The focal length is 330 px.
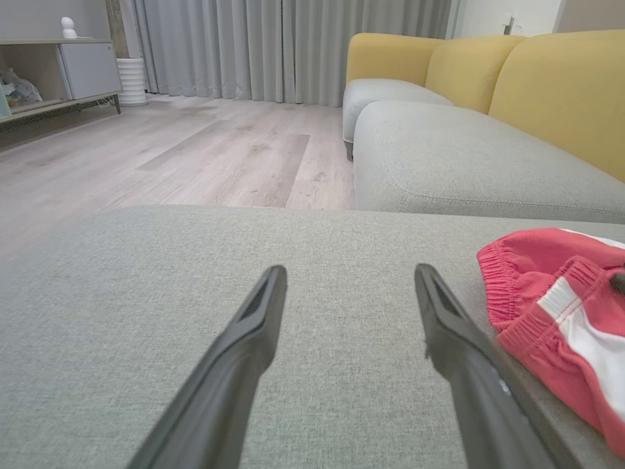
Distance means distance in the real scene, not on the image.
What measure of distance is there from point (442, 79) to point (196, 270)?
223.8 cm

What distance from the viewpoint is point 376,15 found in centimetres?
305.6

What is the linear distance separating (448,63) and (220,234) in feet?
7.097

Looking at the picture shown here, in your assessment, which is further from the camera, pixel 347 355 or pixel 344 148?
pixel 344 148

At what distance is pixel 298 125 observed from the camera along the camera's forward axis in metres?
2.553

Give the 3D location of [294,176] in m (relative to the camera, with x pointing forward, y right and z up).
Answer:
(1.552, -0.078, 0.268)

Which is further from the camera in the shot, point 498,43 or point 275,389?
point 498,43

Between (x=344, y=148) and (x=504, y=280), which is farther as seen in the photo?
(x=344, y=148)

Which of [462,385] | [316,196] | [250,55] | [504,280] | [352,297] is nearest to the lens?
[462,385]

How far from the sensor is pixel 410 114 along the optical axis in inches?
42.57

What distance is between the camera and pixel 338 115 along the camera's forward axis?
9.798 ft

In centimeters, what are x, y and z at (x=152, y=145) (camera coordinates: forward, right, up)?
(191.3, -87.6, 49.1)

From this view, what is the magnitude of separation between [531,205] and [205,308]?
0.563 meters

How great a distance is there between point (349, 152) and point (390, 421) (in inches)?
70.84

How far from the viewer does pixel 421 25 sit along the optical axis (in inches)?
120.60

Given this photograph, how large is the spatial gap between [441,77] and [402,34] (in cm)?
135.3

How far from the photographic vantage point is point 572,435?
0.146m

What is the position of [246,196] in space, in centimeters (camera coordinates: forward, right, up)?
(133.8, -25.9, 14.8)

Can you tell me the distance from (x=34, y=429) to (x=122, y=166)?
5.449 ft

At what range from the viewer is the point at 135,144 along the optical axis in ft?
6.294

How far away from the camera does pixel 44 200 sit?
1.256m

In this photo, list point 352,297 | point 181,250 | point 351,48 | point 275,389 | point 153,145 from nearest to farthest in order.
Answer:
point 275,389
point 352,297
point 181,250
point 153,145
point 351,48

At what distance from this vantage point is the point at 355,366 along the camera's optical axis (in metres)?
0.188
